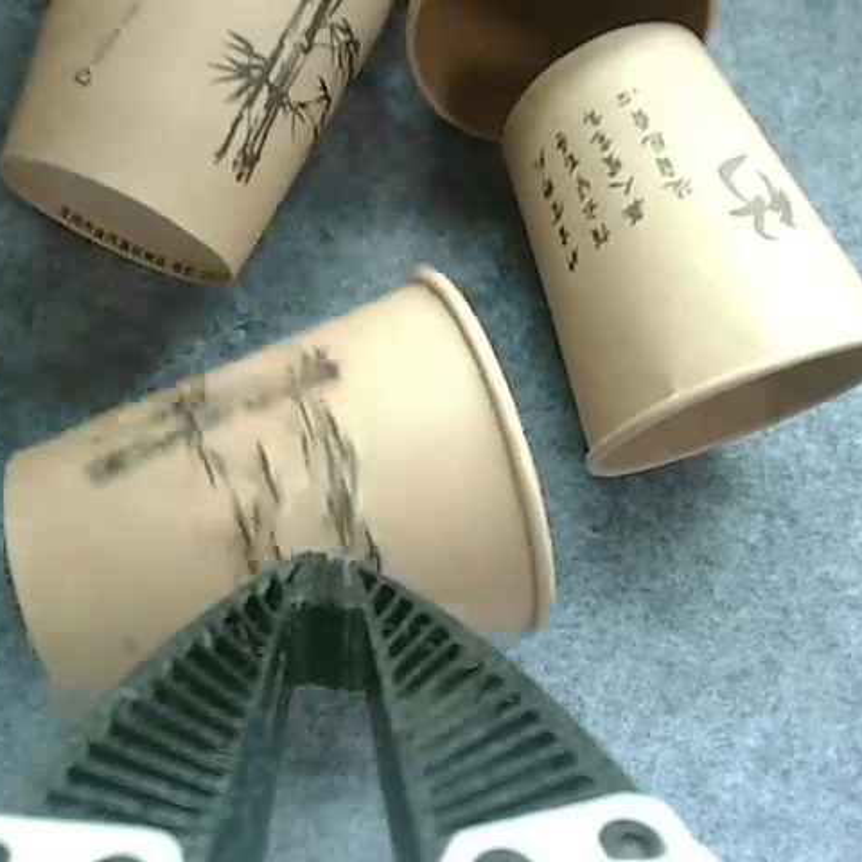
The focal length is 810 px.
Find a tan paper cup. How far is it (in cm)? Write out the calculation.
Location: (363, 439)
Opposite edges: (6, 517), (526, 442)
Span in the image = √((526 − 6)² + (517 − 442)²) = 525 px
True span ≈ 9.4 cm
Depth = focal length × true span ÷ span in the image = 810 × 9.4 ÷ 525 = 14.5 cm
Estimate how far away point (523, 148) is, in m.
0.19
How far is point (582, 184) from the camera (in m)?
0.17
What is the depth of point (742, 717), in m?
0.21
